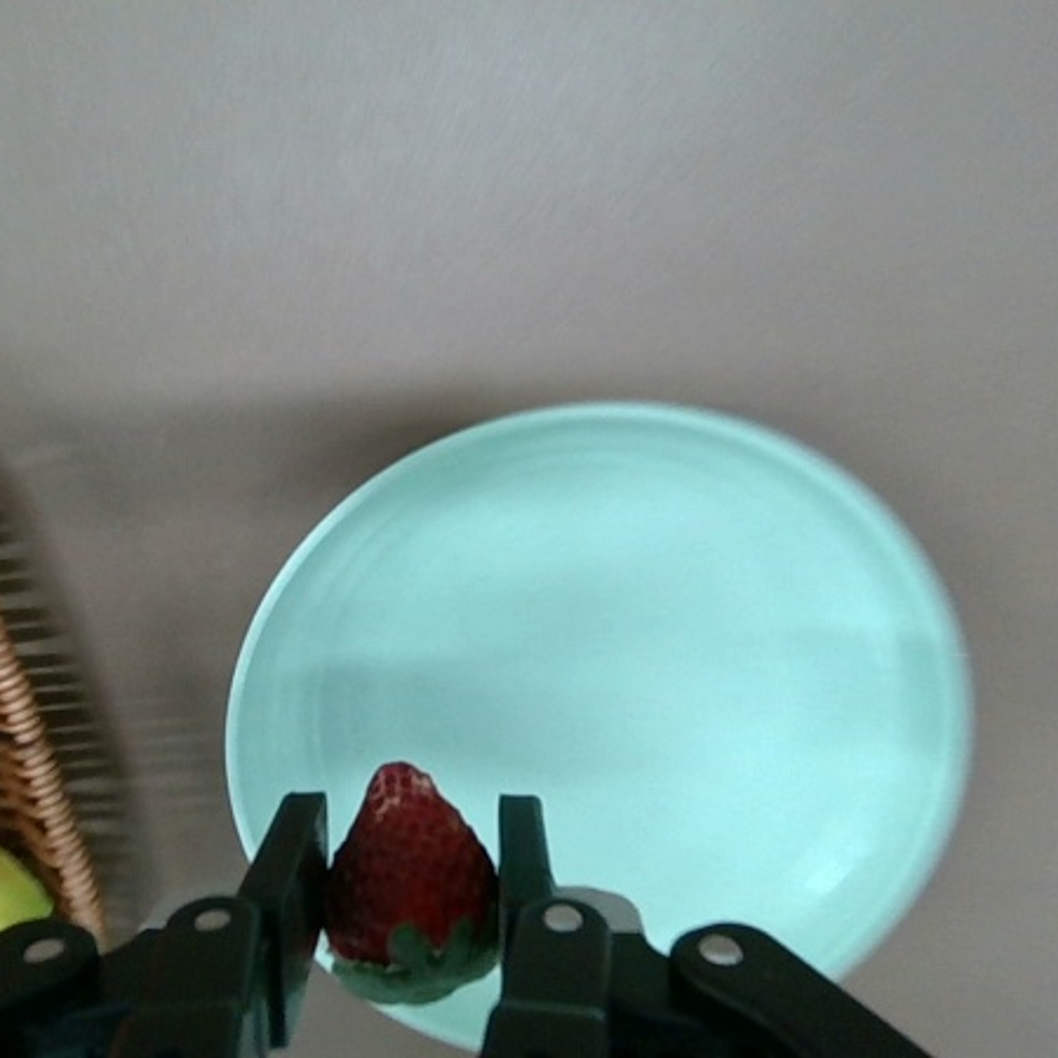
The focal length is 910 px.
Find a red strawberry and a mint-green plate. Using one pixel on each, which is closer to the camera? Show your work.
Red strawberry: pixel (407, 915), depth ≈ 14.4 cm
Mint-green plate: pixel (643, 617), depth ≈ 25.6 cm
Comparison: 14.4 < 25.6
Answer: red strawberry
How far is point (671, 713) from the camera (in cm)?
26.4
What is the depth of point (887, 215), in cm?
23.3
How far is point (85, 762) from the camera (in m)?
0.273
